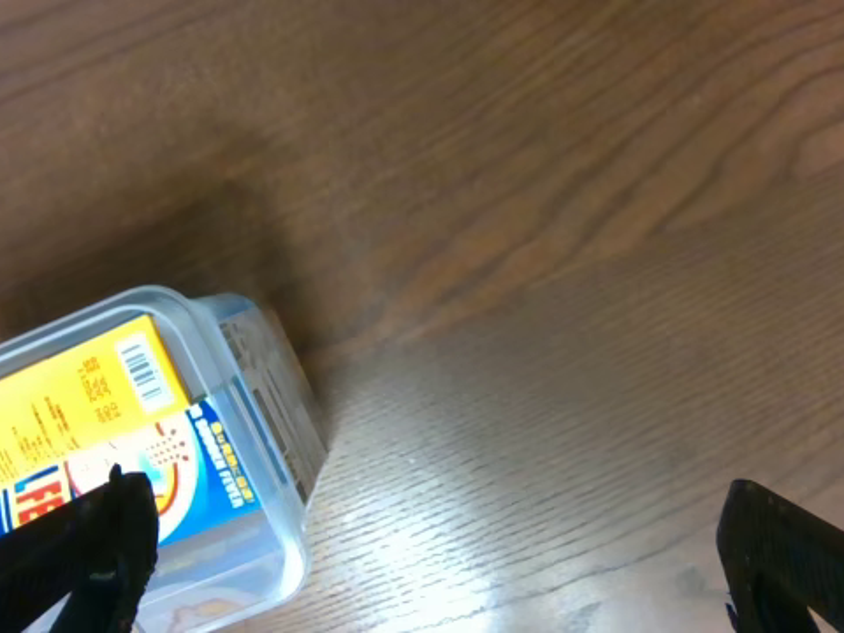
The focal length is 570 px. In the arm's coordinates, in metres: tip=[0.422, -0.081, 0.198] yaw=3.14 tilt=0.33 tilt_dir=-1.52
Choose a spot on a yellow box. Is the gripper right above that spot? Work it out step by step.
Yellow box: at (95, 392)
Spot straight below the gripper: (446, 340)
Offset right in the picture ≈ -0.132 m
Offset up in the picture ≈ -0.007 m
Picture right, in the arm's axes = (cos(yaw), sin(yaw)) = (cos(3.14), sin(3.14)) = (-1.000, 0.002)
Picture up, in the arm's axes = (-sin(yaw), cos(yaw)) = (-0.002, -1.000)
Move = offset right × picture right + offset up × picture up = -0.132 × (-1.000, 0.002) + (-0.007) × (-0.002, -1.000) = (0.132, 0.007) m
Target = tip + move = (0.422, -0.081) + (0.132, 0.007) = (0.554, -0.074) m
Length of the move = √(0.132² + 0.007²) = 0.132 m
Lined up (within 0.02 m)? 0.132 ≥ 0.02, so no
